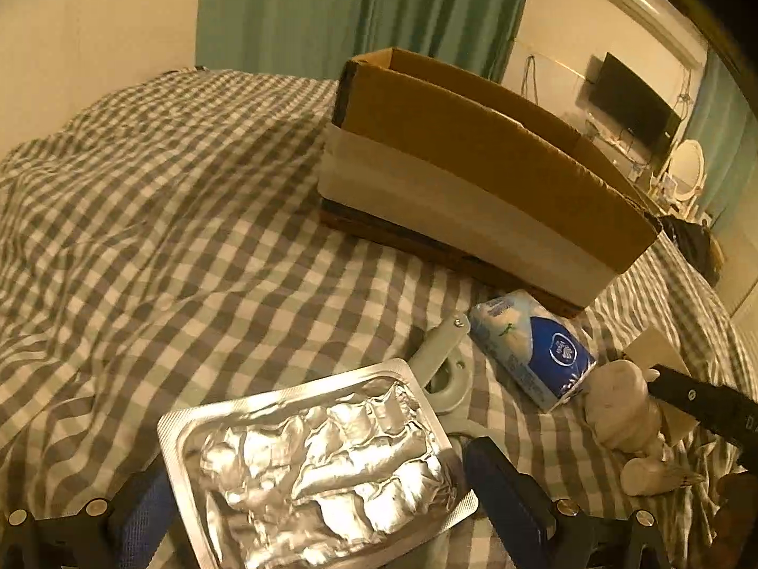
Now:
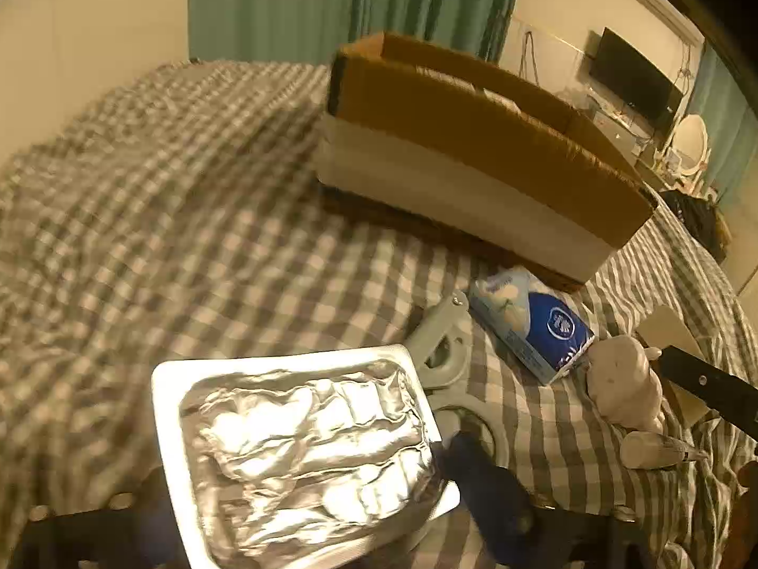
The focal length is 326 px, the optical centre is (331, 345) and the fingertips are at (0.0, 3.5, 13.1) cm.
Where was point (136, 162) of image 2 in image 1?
[133, 164]
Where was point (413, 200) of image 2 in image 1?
[415, 219]
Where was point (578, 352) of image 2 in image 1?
[580, 379]
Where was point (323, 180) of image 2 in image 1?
[324, 193]
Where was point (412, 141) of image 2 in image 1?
[417, 157]
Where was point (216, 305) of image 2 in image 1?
[206, 318]
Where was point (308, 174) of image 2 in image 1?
[308, 187]
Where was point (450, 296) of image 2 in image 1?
[451, 318]
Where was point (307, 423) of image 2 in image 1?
[304, 449]
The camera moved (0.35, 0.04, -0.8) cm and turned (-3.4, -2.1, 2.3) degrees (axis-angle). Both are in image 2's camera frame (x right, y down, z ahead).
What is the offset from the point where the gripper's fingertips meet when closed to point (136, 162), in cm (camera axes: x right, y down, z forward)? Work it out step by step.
Match in image 1: (133, 164)
Lens distortion: too large to triangulate
Estimated depth ≈ 20.6 cm
Right of the camera ≈ -16.4 cm
Down from the camera ≈ -15.4 cm
Offset = (right, down, depth) − fingertips = (-16.4, -15.4, 20.6) − (0.0, 3.5, 13.1) = (-16.4, -18.9, 7.5) cm
Between the fingers? no
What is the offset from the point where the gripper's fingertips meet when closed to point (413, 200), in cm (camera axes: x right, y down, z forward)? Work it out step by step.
Match in image 1: (415, 219)
Lens distortion: too large to triangulate
Estimated depth ≈ 17.3 cm
Right of the camera ≈ 4.8 cm
Down from the camera ≈ -8.5 cm
Offset = (right, down, depth) − fingertips = (4.8, -8.5, 17.3) − (0.0, 3.5, 13.1) = (4.8, -12.0, 4.2) cm
Between the fingers? no
